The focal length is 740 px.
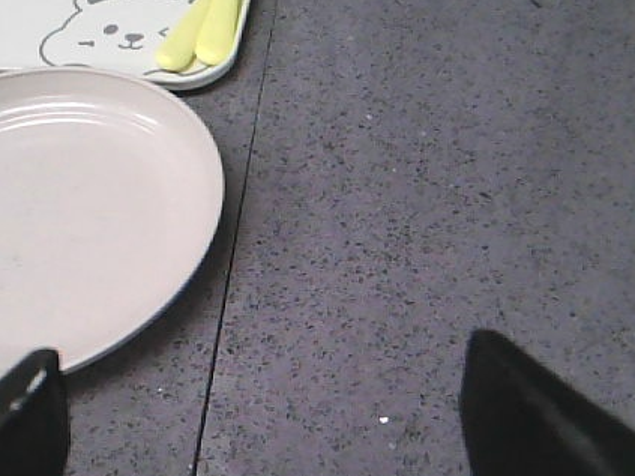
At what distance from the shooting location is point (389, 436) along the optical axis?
0.30 meters

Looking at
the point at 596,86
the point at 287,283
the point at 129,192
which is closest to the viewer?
the point at 287,283

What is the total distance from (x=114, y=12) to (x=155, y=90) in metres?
0.12

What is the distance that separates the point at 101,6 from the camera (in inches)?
18.97

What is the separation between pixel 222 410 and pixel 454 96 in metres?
0.23

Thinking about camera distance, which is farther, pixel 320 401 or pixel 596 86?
pixel 596 86

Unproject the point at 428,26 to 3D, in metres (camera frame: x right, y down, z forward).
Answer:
(0.071, -0.136, 0.475)

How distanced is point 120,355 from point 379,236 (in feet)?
0.44

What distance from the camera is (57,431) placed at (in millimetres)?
105

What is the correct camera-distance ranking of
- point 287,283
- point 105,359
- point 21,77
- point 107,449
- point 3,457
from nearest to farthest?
1. point 3,457
2. point 107,449
3. point 105,359
4. point 287,283
5. point 21,77

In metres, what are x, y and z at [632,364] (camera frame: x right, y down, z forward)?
(0.131, 0.052, 0.327)

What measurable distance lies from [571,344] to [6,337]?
0.808 feet

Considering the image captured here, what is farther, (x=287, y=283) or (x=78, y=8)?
(x=78, y=8)

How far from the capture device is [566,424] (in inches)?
3.49

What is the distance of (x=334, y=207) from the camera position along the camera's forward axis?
0.38 m

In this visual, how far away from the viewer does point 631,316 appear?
341 mm

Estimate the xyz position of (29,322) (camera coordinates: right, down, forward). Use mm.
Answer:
(-130, 38, 330)

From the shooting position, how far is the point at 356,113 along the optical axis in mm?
424

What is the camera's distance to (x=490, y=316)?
33.9cm

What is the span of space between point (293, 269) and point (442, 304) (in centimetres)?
7.0

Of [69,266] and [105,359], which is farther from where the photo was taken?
[69,266]

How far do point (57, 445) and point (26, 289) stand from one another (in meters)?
0.26

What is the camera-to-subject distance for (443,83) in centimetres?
44.0
